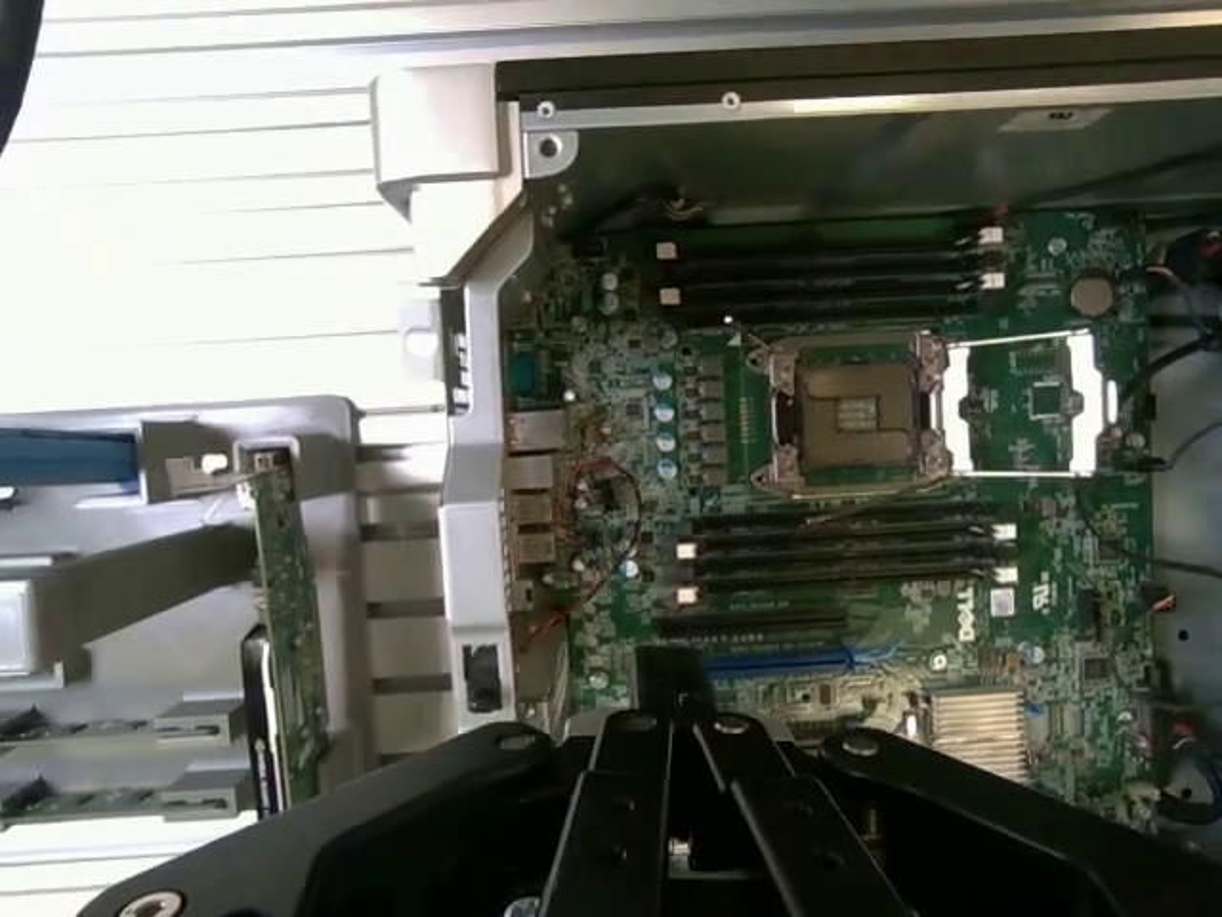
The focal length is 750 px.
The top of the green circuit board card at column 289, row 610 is 8.0 centimetres above the table.
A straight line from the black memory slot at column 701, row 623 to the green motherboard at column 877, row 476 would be 10.8 centimetres long.
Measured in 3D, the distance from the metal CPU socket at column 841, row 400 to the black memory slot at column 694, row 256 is 9.6 centimetres.
